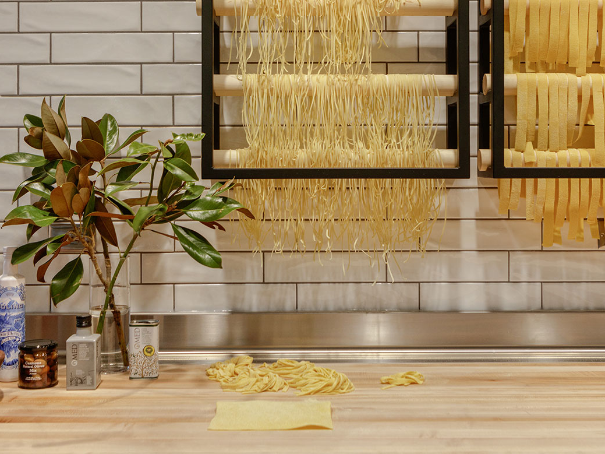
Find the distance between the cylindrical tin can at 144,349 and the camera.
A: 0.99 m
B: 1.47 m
B: 1.47 m

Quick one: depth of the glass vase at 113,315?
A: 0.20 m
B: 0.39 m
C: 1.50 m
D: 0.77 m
C: 1.50 m

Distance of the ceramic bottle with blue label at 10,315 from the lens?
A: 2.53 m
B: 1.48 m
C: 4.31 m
B: 1.48 m

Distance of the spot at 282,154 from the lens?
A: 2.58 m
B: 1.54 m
B: 1.54 m

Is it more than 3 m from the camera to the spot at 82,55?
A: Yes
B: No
B: No

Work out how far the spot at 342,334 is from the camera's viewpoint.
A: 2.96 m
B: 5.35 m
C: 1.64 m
C: 1.64 m

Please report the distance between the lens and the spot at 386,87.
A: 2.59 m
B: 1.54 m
B: 1.54 m

